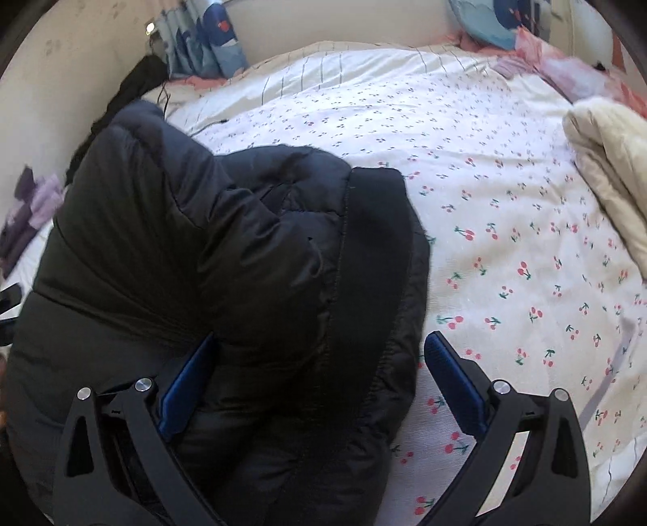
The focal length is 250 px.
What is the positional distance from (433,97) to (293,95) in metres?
0.380

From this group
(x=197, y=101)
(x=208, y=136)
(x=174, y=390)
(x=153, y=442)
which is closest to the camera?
(x=153, y=442)

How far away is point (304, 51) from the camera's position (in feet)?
2.455

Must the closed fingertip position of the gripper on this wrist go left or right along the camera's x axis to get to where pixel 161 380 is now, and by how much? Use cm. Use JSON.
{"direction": "left", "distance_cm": 6.0}

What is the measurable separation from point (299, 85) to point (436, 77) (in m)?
0.395

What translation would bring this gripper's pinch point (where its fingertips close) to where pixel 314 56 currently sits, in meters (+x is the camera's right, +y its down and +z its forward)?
(-0.025, -0.792, 0.545)

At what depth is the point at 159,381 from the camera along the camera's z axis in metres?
0.070

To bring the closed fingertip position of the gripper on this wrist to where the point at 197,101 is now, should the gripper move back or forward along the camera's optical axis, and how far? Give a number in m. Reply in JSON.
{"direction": "forward", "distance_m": 0.597}

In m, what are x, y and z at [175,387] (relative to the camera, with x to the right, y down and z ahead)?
(-0.051, 0.043, 0.069)

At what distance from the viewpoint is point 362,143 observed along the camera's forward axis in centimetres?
35.7

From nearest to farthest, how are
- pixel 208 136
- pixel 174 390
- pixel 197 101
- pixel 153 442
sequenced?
pixel 153 442
pixel 174 390
pixel 208 136
pixel 197 101

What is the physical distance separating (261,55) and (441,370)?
1.242 m

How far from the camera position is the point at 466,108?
40.0 centimetres

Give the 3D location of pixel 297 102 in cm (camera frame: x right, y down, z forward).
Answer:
(-6.1, -41.4, 54.3)

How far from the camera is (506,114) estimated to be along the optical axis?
14.55 inches

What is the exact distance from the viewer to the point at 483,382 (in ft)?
0.224

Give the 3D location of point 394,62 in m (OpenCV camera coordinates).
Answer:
(0.220, -0.610, 0.545)

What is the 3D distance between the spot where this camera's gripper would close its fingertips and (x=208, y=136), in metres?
0.659

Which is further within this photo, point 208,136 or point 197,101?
point 197,101

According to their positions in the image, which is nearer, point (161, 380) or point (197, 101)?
point (161, 380)

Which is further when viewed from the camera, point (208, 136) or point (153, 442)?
point (208, 136)

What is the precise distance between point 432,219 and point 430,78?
0.557 metres

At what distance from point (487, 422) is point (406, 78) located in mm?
743

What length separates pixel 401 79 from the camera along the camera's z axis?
51.4 centimetres

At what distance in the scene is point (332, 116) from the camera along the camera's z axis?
44.7 centimetres

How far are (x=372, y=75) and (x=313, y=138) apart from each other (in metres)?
0.386

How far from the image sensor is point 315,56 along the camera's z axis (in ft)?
2.204
